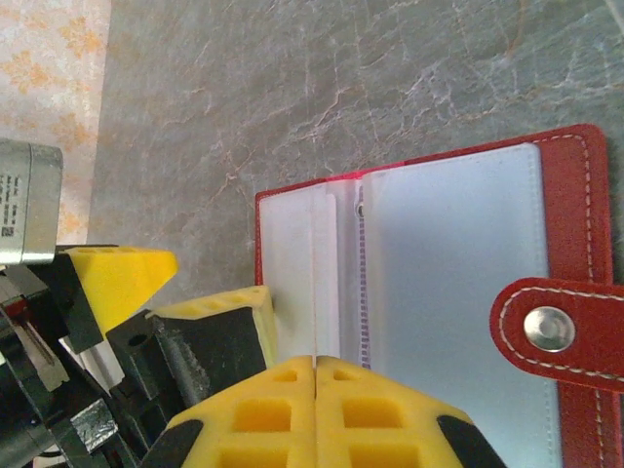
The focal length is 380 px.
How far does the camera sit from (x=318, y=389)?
0.074 meters

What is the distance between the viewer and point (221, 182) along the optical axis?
0.846 ft

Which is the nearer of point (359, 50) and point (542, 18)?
point (542, 18)

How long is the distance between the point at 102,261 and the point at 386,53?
0.188 meters

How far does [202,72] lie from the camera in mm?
295

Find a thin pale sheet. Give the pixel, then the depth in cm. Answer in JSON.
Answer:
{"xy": [318, 273], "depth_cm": 16.6}

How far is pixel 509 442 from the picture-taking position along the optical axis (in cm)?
10.7

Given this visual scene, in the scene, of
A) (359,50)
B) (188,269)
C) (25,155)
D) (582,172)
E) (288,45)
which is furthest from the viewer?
(188,269)

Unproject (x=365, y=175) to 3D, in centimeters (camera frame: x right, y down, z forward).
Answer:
(1.9, -2.2, 14.9)

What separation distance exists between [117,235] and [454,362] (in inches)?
17.39

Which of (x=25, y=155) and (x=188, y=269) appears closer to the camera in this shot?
(x=25, y=155)

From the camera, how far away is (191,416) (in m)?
0.065

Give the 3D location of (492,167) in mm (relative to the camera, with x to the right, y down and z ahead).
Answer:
(53, -19, 113)

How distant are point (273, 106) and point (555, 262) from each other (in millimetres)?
166

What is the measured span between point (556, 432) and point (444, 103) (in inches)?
4.15

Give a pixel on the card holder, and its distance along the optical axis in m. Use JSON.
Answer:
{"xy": [576, 214], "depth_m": 0.097}

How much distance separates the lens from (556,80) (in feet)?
0.352

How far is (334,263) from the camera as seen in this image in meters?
0.160

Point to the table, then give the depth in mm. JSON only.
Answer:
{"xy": [292, 87], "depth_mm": 203}

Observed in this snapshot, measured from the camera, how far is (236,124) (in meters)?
0.247
